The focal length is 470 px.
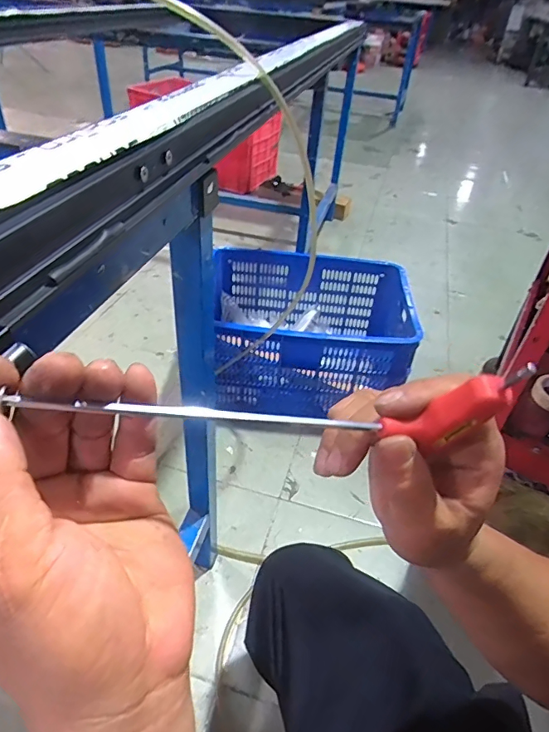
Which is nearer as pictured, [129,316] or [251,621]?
[251,621]

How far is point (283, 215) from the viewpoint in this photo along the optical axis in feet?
7.556

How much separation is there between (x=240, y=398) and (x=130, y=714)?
113.3cm

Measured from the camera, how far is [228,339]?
118.7 cm

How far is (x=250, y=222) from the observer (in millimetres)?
2368

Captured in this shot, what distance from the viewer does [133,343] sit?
5.067ft

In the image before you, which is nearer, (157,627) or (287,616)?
(157,627)

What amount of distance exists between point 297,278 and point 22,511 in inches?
54.77

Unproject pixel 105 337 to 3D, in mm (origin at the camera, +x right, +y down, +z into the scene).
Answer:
(-574, -97, 1588)

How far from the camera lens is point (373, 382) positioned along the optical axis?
1231 millimetres

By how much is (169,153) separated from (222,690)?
2.804 ft

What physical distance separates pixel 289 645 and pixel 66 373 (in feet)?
1.831

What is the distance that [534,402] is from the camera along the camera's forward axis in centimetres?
90.7

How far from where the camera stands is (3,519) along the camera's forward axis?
0.157 meters

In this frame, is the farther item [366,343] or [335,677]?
[366,343]

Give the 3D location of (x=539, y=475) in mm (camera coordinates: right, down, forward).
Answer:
(431, 177, 759)

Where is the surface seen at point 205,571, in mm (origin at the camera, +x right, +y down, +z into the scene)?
(-144, 427, 971)

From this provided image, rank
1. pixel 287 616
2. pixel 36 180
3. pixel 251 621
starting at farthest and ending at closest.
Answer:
pixel 251 621, pixel 287 616, pixel 36 180

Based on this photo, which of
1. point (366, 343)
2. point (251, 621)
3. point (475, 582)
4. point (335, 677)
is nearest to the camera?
point (475, 582)

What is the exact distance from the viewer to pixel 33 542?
0.159 m

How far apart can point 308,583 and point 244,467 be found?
0.560 m

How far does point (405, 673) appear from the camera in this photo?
1.696 ft

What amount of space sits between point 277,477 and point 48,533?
1062 mm
